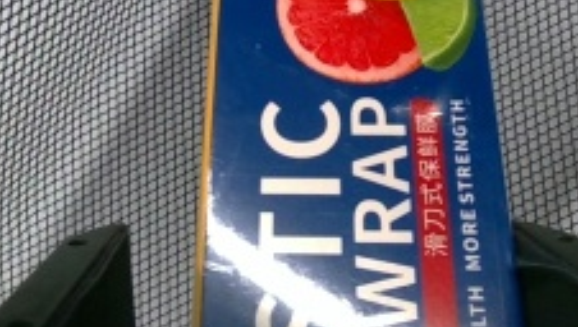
**Question:** Please estimate how far pixel x=180, y=164 lies from pixel x=131, y=93. I need it in centimetres.
**Answer:** ~3.6cm

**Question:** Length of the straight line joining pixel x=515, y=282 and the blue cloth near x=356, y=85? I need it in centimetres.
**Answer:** I can't see the blue cloth here.

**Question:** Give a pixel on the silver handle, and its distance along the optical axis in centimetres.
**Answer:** This photo doesn't show any silver handle.

**Question:** I'd like to know which is nearer the camera: pixel x=75, y=205 or the box near x=354, y=231.
**Answer:** the box near x=354, y=231

